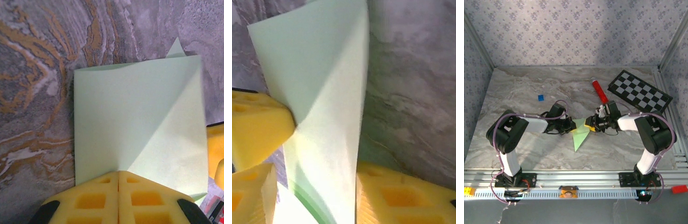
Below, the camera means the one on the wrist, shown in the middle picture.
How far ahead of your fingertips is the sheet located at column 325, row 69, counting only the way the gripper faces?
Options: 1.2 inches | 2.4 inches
1.2 inches
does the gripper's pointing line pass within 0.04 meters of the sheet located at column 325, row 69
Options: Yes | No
Yes
